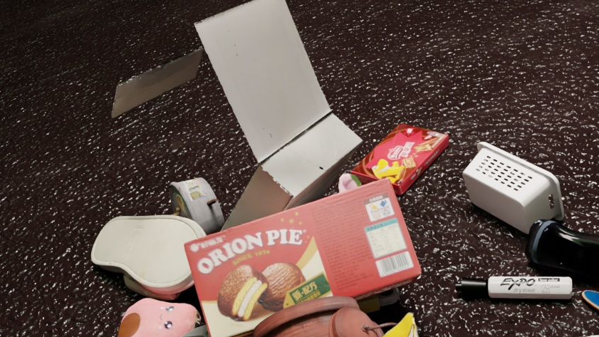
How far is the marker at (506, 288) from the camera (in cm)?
74.3
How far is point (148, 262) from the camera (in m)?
0.877
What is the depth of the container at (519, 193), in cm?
82.7
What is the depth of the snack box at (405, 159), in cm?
97.4
